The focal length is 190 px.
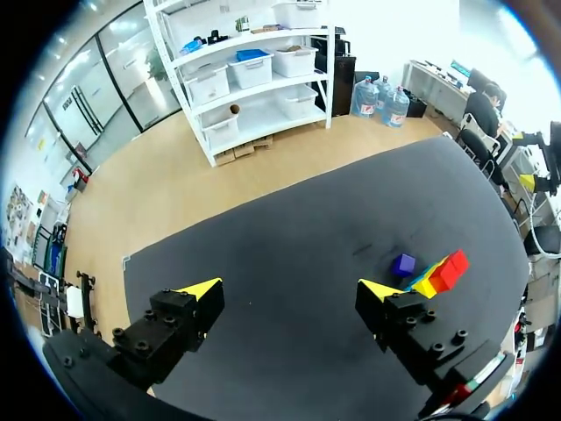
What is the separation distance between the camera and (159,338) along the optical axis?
44 mm

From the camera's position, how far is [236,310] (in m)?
0.28

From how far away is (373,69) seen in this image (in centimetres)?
146.4

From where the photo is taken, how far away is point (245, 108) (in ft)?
5.08

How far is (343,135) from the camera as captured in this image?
1.50m

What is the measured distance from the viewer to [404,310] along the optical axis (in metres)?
0.06

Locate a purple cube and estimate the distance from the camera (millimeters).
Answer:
[402,264], 262 millimeters

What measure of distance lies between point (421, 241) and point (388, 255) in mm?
89

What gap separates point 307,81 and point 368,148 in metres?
0.75

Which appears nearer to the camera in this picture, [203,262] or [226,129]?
[203,262]

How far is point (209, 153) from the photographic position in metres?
1.31

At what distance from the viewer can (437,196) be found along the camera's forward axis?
35.3cm

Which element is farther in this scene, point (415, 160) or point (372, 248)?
point (415, 160)

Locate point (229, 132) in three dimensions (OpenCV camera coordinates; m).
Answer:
(-0.458, -0.626, 1.268)

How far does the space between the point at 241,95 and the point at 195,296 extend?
1.29 metres

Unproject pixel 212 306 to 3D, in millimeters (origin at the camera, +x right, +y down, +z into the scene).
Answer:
(-44, 53, 90)

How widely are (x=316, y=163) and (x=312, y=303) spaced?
120.9cm

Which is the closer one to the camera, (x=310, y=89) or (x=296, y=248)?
(x=296, y=248)
